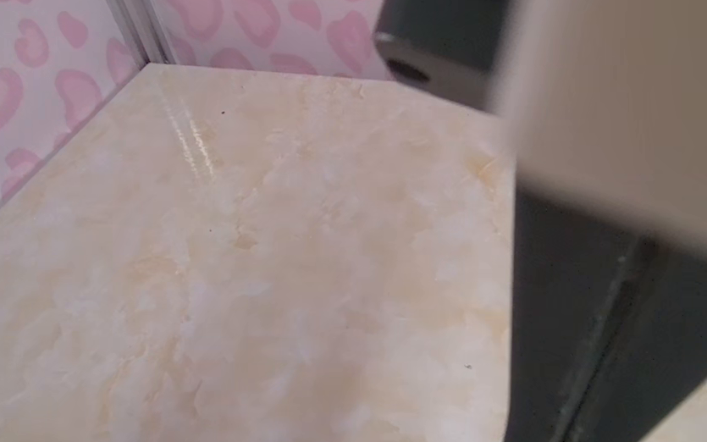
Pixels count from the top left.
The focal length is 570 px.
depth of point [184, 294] 45.1 centimetres
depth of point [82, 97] 69.8 centimetres
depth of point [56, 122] 66.9 centimetres
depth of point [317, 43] 70.8 centimetres
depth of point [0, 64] 61.5 centimetres
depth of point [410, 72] 10.1 centimetres
